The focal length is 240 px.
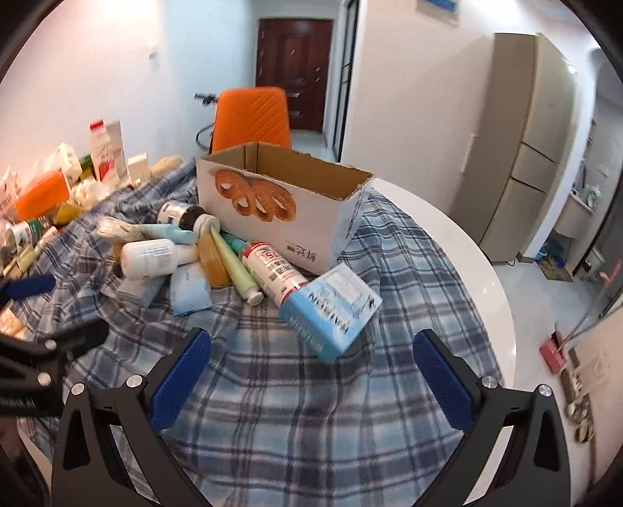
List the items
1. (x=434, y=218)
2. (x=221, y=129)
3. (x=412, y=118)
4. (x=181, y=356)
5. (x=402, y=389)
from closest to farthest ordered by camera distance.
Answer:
1. (x=181, y=356)
2. (x=402, y=389)
3. (x=434, y=218)
4. (x=221, y=129)
5. (x=412, y=118)

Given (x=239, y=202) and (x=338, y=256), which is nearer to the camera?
(x=239, y=202)

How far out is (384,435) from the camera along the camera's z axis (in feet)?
0.486

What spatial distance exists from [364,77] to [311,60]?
2.714 metres

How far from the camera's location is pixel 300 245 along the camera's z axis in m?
0.255

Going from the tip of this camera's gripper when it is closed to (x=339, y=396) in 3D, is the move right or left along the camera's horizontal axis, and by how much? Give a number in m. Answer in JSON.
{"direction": "right", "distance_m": 0.022}

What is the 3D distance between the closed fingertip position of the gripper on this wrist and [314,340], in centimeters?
3.9

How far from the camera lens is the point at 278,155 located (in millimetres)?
355

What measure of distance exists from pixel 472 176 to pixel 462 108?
519mm

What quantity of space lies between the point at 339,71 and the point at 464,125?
204.0 centimetres

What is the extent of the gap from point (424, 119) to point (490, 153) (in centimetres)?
51.8

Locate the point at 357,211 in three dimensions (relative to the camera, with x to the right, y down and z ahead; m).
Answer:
(0.057, -0.060, 0.283)

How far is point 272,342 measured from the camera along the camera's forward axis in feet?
0.681

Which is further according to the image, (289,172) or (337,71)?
(337,71)

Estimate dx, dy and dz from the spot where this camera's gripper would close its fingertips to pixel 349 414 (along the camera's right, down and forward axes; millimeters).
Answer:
(27, 75, 18)

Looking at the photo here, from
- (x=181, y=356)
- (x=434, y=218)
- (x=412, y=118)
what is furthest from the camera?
(x=412, y=118)

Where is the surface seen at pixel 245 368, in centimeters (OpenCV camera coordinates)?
(-5.7, 9.3, 18.8)

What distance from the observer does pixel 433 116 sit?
126.5cm

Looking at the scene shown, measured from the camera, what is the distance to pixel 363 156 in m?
1.531

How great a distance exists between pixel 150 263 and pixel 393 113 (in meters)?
1.623

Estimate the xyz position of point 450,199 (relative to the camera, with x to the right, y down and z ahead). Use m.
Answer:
(1.160, -0.503, 1.697)

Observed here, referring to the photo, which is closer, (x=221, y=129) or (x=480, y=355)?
(x=480, y=355)

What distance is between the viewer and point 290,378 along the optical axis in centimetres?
18.6

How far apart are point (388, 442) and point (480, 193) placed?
5.793ft

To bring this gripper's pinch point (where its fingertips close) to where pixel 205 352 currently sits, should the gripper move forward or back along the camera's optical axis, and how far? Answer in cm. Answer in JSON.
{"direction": "back", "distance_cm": 3.2}

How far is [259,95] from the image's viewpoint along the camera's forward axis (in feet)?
3.211

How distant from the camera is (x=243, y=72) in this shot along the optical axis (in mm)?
2439
